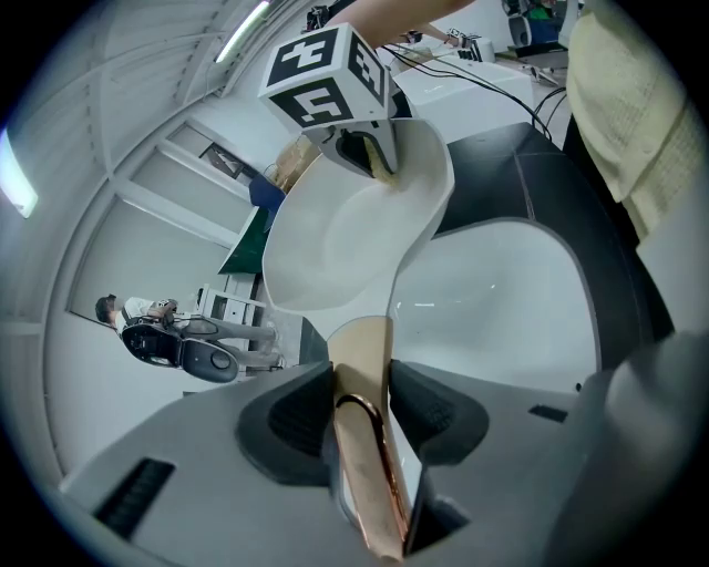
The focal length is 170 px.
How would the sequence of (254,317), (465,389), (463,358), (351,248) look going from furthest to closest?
(254,317)
(351,248)
(463,358)
(465,389)

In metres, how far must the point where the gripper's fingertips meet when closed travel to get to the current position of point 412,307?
0.112

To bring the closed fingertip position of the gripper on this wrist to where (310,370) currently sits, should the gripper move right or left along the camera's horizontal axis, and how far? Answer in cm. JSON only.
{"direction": "left", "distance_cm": 3.2}

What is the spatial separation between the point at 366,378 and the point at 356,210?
10.55 inches

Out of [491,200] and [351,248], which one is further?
[351,248]

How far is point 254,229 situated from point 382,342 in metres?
2.337

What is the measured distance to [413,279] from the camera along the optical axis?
208 mm

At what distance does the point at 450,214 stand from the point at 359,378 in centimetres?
21.7

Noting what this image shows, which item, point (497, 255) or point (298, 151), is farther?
point (298, 151)

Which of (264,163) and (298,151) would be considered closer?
(298,151)

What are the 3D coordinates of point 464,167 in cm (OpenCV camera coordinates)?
(16.1, -17.1, 19.8)

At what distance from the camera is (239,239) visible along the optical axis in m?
1.856

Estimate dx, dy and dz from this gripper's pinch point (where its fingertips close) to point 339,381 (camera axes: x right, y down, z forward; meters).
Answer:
(-0.019, 0.009, -0.015)

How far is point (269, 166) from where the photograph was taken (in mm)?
2758

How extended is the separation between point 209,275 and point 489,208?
9.718 ft

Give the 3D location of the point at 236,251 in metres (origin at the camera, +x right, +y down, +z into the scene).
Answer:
(-1.465, -0.357, 1.758)

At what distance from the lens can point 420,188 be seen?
0.646 feet

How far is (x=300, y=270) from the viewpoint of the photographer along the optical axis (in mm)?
282

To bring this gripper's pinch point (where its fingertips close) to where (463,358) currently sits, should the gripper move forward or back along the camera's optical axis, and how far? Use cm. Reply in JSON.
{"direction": "forward", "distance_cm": 4.4}

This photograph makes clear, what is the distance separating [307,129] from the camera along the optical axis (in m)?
0.127

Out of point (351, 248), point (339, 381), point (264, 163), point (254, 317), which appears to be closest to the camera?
point (339, 381)

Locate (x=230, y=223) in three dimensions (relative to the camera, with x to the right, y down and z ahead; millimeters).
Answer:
(-2076, -958, 2288)

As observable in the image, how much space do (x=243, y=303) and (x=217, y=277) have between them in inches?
30.17

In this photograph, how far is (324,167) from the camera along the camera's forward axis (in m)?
0.288

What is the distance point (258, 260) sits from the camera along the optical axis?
2.065 metres

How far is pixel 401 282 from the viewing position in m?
0.216
